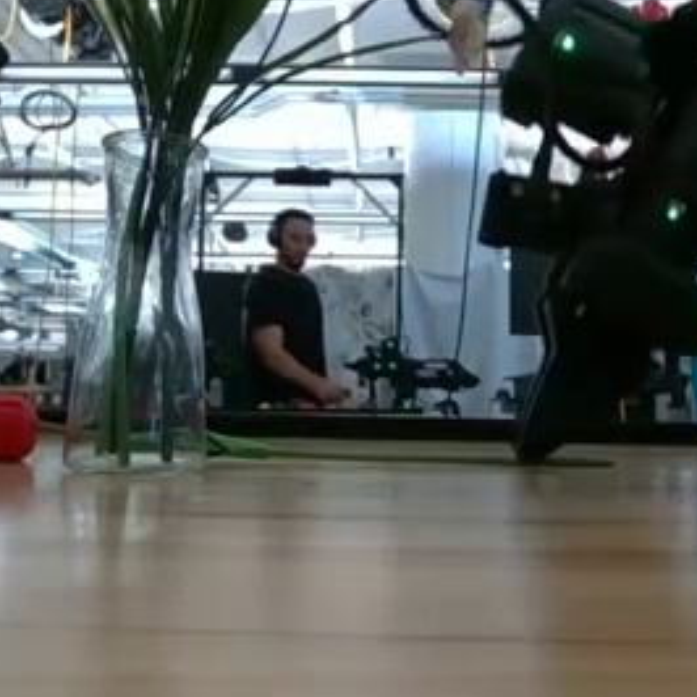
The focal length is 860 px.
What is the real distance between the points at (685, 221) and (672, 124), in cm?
4.9
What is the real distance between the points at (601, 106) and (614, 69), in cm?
1.8
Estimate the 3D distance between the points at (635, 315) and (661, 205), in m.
0.09
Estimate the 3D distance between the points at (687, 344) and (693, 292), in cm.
2.0
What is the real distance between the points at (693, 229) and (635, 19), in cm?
11.4
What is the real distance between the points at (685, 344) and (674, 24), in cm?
16.7
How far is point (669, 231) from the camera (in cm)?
39.7
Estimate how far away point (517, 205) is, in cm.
39.3
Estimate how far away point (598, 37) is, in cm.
41.4
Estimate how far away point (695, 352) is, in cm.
33.2
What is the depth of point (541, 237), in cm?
40.9
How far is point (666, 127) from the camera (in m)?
0.41
